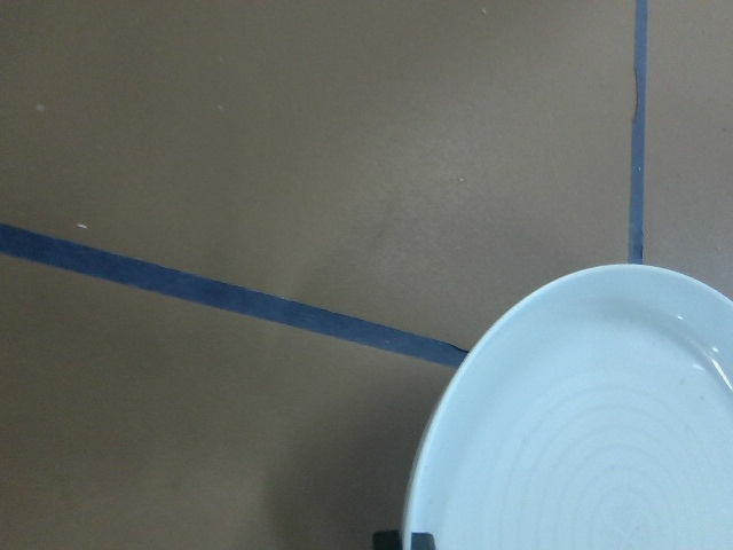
From the lens, the surface at (635, 39) is about 32.9 cm away.
The surface at (704, 59) and the plate at (594, 423) sit about 28.5 cm from each other.
The camera sees the surface at (621, 244) at a depth of 28.8 cm.
The surface at (635, 39) and the surface at (380, 198) sit about 21.6 cm from each other.
Comparing the surface at (704, 59) and the plate at (594, 423), the more distant object is the surface at (704, 59).
The surface at (621, 244) and the surface at (309, 382) are 18.8 cm apart.
The estimated distance from the surface at (575, 360) to the surface at (178, 465) is 15.0 cm.
